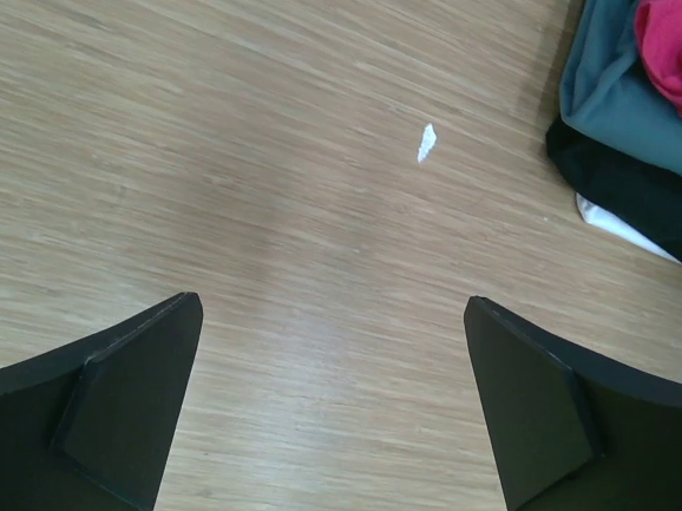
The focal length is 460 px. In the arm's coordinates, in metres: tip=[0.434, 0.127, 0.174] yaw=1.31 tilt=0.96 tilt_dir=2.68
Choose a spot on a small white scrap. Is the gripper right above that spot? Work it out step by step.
Small white scrap: at (428, 136)
Going straight down, the gripper lands at: (266, 294)
Error right in the picture ≈ 0.114 m
Error up in the picture ≈ 0.114 m
Picture right, in the arm's axes = (cos(yaw), sin(yaw)) = (cos(1.31), sin(1.31)) = (0.258, 0.966)
Picture up, in the arm's axes = (-sin(yaw), cos(yaw)) = (-0.966, 0.258)
Move = error right * picture right + error up * picture up = 0.114 * (0.258, 0.966) + 0.114 * (-0.966, 0.258) = (-0.081, 0.140) m
New position = tip + move = (0.434, 0.127) + (-0.081, 0.140) = (0.353, 0.267) m
Distance to move = sqrt((-0.081)^2 + 0.140^2) = 0.162 m
Lined up (within 0.02 m)? 0.162 >= 0.02, so no
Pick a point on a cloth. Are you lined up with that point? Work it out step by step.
Cloth: at (610, 103)
Going straight down, the gripper lands at: (266, 294)
Error right in the picture ≈ 0.215 m
Error up in the picture ≈ 0.129 m
Picture right, in the arm's axes = (cos(yaw), sin(yaw)) = (cos(1.31), sin(1.31)) = (0.258, 0.966)
Picture up, in the arm's axes = (-sin(yaw), cos(yaw)) = (-0.966, 0.258)
Move = error right * picture right + error up * picture up = 0.215 * (0.258, 0.966) + 0.129 * (-0.966, 0.258) = (-0.069, 0.241) m
New position = tip + move = (0.434, 0.127) + (-0.069, 0.241) = (0.365, 0.368) m
Distance to move = sqrt((-0.069)^2 + 0.241^2) = 0.251 m
Lined up (within 0.02 m)? 0.251 >= 0.02, so no
